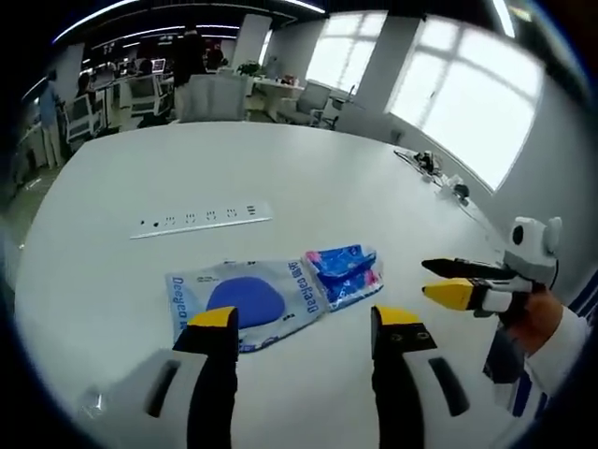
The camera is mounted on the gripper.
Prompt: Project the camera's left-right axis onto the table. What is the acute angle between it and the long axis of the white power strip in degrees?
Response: 26

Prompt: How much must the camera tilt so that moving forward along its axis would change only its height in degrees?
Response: 47

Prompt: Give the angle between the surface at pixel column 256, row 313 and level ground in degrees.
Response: 4

